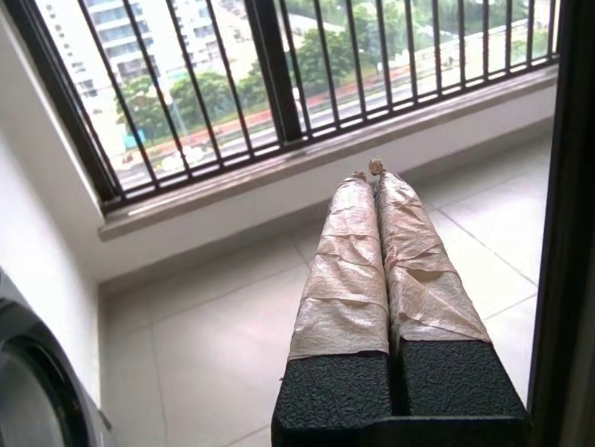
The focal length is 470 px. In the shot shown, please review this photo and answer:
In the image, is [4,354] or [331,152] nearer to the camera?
[4,354]

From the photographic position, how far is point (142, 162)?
5.918 feet

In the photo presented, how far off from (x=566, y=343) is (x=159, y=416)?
1.33 meters

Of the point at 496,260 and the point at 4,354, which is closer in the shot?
the point at 4,354

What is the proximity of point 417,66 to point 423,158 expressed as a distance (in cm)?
39.4

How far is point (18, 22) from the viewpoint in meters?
1.44

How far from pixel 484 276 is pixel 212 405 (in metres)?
0.95

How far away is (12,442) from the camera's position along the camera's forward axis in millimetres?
768

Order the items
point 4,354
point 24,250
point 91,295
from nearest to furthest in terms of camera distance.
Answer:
point 4,354, point 24,250, point 91,295

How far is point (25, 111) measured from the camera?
1.48 m

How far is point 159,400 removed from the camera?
1409 millimetres

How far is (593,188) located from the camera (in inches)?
7.82

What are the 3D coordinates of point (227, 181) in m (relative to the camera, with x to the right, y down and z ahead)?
(-0.268, -0.163, 1.847)

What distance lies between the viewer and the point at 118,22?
1539 millimetres

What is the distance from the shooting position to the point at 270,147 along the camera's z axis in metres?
1.94

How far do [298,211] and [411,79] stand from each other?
75.2 centimetres

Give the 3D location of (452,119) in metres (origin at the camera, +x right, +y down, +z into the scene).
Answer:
(0.674, -0.449, 1.994)

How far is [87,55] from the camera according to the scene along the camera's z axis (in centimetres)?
155.8

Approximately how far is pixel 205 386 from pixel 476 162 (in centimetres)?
149.9

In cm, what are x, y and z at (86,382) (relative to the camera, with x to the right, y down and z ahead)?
(-56.5, 42.7, 130.7)

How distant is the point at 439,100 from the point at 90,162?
1.45 meters

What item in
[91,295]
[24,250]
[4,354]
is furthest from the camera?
[91,295]

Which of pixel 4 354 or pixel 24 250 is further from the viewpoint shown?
pixel 24 250
